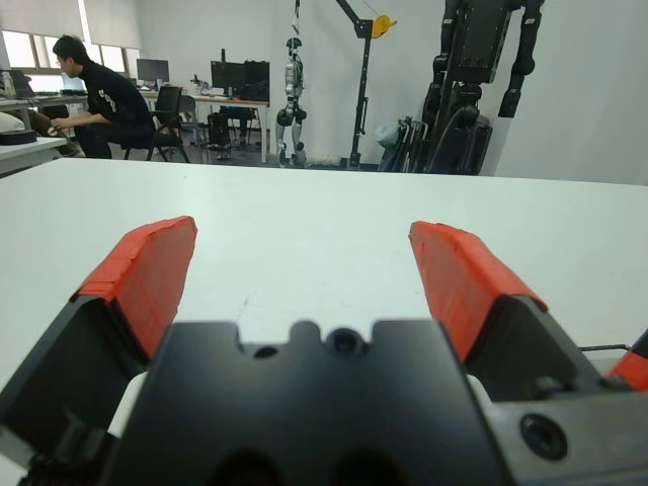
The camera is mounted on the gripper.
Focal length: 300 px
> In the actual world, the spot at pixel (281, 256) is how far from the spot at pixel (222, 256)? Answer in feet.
0.2 feet
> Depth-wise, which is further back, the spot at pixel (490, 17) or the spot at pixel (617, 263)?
The spot at pixel (490, 17)
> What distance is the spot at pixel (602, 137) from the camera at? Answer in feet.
6.9 feet
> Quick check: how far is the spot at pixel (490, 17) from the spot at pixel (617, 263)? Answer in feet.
6.1 feet
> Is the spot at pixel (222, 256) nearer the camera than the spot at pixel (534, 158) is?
Yes
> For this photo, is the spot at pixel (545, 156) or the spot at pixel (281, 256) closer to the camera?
The spot at pixel (281, 256)
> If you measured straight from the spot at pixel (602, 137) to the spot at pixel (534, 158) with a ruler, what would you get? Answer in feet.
1.5 feet
